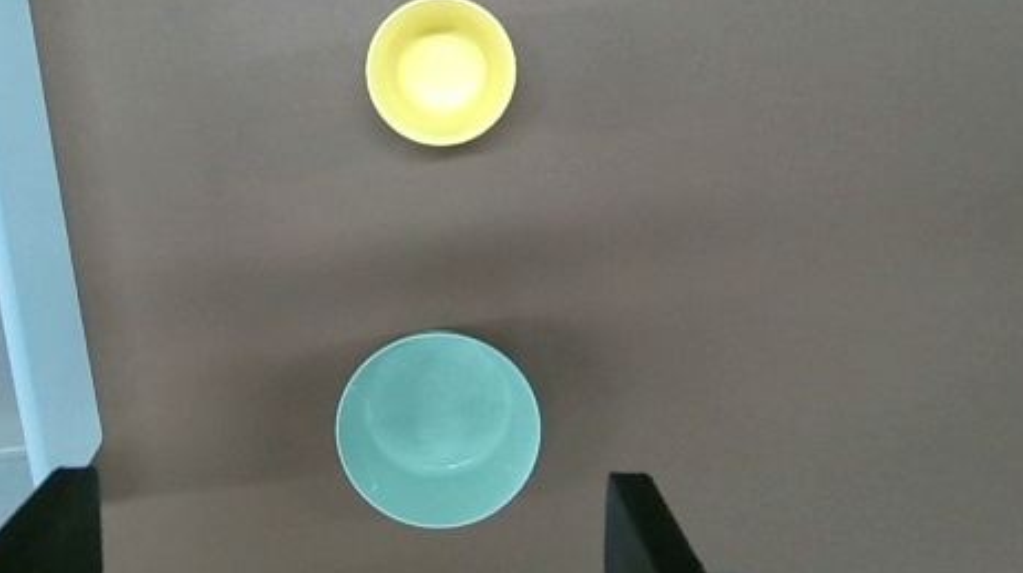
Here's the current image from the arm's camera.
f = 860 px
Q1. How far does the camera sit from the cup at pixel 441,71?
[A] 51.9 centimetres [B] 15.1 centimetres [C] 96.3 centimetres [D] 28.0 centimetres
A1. A

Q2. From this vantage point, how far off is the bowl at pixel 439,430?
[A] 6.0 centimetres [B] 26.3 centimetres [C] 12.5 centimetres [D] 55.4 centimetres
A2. D

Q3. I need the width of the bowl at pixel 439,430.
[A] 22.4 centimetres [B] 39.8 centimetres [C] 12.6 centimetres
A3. C

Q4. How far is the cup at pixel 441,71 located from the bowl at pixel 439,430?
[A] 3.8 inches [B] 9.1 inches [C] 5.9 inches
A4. B

